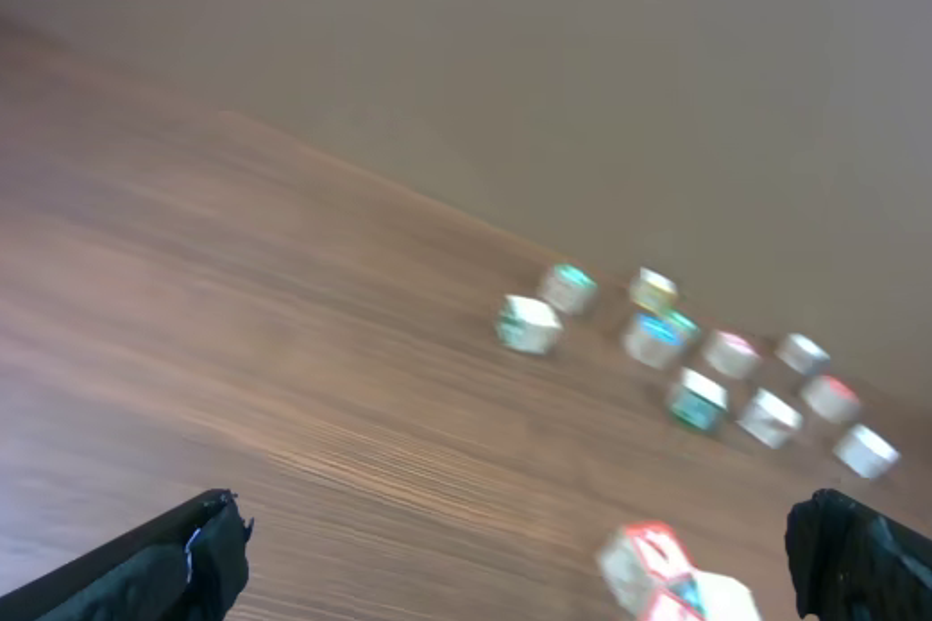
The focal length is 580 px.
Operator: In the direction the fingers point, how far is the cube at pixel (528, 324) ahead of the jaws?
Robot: Approx. 12.1in.
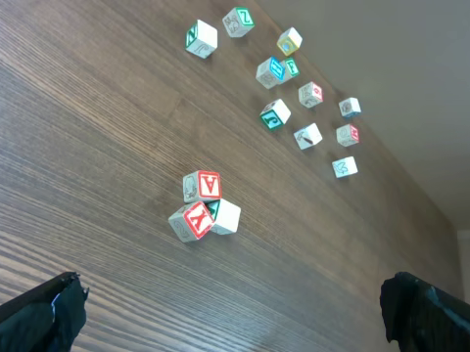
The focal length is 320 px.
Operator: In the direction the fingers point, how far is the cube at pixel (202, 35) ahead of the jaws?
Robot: Approx. 14.1in.
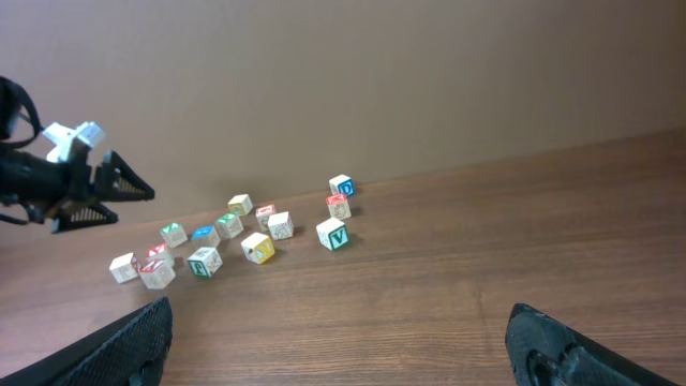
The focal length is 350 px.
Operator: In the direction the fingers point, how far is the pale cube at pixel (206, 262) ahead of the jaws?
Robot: Approx. 12.4in.
